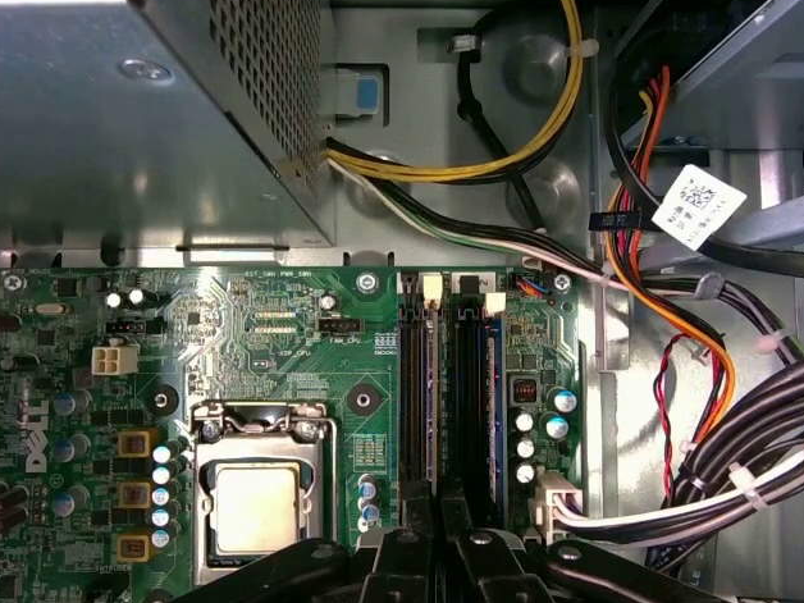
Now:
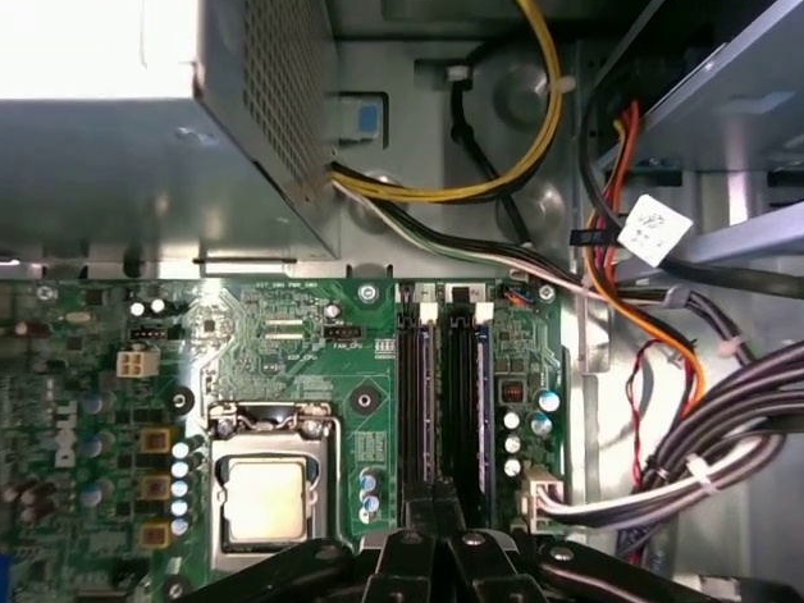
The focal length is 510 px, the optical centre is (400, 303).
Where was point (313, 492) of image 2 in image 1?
[307, 500]
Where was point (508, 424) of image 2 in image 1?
[521, 426]
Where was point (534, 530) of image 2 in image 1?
[550, 542]
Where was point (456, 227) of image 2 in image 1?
[463, 211]
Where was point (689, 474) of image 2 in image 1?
[731, 486]
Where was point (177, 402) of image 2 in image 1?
[158, 402]
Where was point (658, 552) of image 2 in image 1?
[695, 573]
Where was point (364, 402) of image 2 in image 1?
[363, 402]
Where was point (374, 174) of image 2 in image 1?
[374, 153]
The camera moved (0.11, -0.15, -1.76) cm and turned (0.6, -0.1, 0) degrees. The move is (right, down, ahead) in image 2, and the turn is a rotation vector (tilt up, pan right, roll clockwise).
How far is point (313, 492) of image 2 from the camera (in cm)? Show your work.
Match in image 1: (307, 500)
Lens distortion: small
Corrected for the turn = (307, 500) rotated by (-0.6, 0.1, 0) degrees = (308, 506)
Disparity in y = 506 - 492 = 14 px
Pixels from centre = 506 - 303 = 203 px
Depth = (focal length * move down - pixels from centre * move ahead) / disparity = (510 * (-0.15) - 203 * (-1.76)) / 14 = (-76.5 - (-357.28)) / 14 = 280.78 / 14 = 20.1 cm
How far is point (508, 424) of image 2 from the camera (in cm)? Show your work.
Match in image 1: (521, 426)
Lens distortion: small
Corrected for the turn = (521, 426) rotated by (-0.6, 0.1, 0) degrees = (522, 432)
Disparity in x = 522 - 508 = 14 px
Pixels from centre = 522 - 400 = 122 px
Depth = (focal length * move right - pixels from centre * move ahead) / disparity = (510 * 0.11 - 122 * (-1.76)) / 14 = (56.1 - (-214.72)) / 14 = 270.82 / 14 = 19.3 cm
